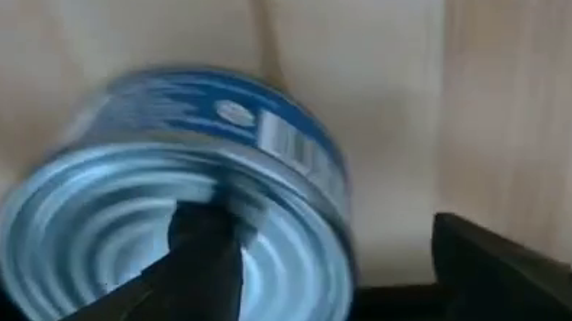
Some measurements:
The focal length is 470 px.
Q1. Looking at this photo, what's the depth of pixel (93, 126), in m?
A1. 0.096 m.

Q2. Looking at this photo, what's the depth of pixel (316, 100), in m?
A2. 0.107 m.

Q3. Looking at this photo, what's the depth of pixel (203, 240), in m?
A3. 0.089 m.

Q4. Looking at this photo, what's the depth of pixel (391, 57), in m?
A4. 0.102 m.

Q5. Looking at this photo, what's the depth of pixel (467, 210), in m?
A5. 0.126 m.

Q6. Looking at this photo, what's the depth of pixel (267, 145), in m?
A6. 0.095 m.

